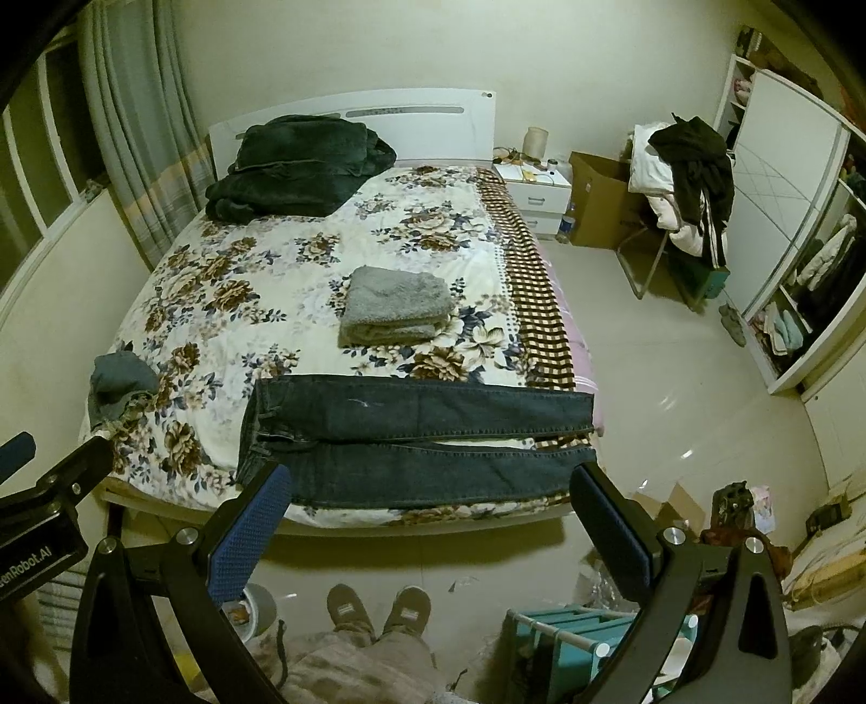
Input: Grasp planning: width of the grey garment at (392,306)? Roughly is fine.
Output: 27 cm
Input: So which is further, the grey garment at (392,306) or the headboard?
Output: The headboard
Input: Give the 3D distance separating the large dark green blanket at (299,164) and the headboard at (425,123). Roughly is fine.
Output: 81 cm
